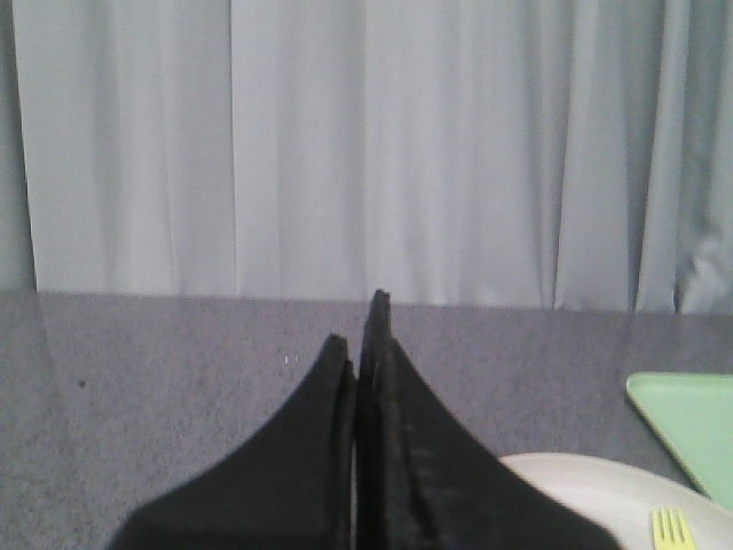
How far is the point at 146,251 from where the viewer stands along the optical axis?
782 mm

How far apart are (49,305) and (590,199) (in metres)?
0.727

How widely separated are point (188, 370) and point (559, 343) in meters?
0.428

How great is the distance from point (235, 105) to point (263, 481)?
70.2 centimetres

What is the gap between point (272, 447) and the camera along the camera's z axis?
0.075 meters

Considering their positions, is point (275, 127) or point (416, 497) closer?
point (416, 497)

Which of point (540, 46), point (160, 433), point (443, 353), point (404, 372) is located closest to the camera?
point (404, 372)

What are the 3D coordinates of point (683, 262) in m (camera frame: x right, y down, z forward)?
(0.429, 0.018, 0.769)

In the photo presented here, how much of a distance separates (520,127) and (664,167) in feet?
0.616

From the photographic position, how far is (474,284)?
0.781m

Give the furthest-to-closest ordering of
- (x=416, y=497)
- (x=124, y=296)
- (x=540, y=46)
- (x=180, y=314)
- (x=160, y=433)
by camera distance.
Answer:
1. (x=124, y=296)
2. (x=180, y=314)
3. (x=540, y=46)
4. (x=160, y=433)
5. (x=416, y=497)

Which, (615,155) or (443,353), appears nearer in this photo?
(443,353)

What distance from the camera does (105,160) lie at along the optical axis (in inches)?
29.46

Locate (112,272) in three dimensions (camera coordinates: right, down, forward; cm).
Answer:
(-35.9, 3.2, 79.6)

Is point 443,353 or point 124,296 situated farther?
point 124,296

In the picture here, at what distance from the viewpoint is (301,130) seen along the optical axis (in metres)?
0.723

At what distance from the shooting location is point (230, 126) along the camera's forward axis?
725 mm

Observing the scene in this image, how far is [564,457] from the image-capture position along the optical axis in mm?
422

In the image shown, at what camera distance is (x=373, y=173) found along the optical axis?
73.6 cm

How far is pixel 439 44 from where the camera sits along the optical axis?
0.691 m

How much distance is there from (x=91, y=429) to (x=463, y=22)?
592 mm

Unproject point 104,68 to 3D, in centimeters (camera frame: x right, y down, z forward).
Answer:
(-33.2, -22.9, 71.7)

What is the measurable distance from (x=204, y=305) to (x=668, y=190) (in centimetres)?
62.7
